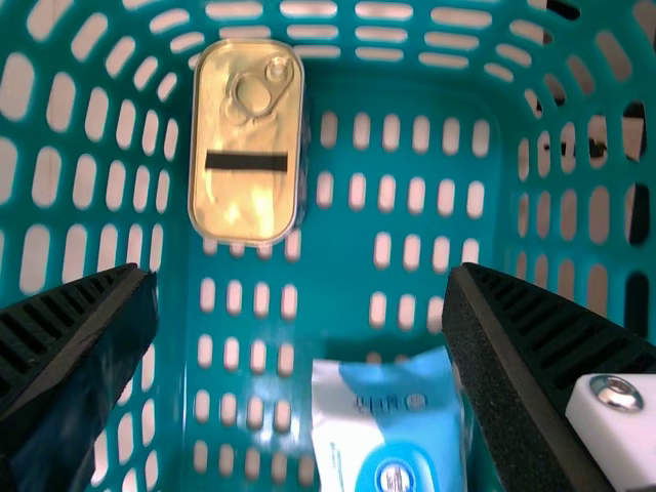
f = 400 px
Prompt: For a 13 cm opening, is the tin at pixel (247, 142) narrow enough?
Response: Yes.

Prompt: Before I go further, how long is the tin at pixel (247, 142) in centimeters?
Response: ~10.4 cm.

